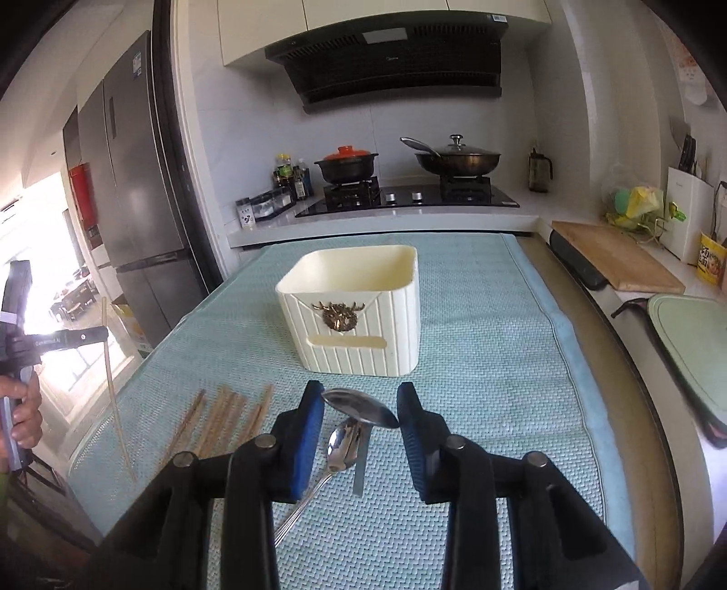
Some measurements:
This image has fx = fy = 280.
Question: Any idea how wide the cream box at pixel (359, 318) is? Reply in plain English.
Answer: I'd put it at 15.4 centimeters.

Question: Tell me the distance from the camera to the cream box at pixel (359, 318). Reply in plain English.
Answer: 29.5 centimeters from the camera.

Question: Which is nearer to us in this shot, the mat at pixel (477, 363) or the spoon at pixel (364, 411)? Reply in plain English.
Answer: The spoon is nearer the lens.

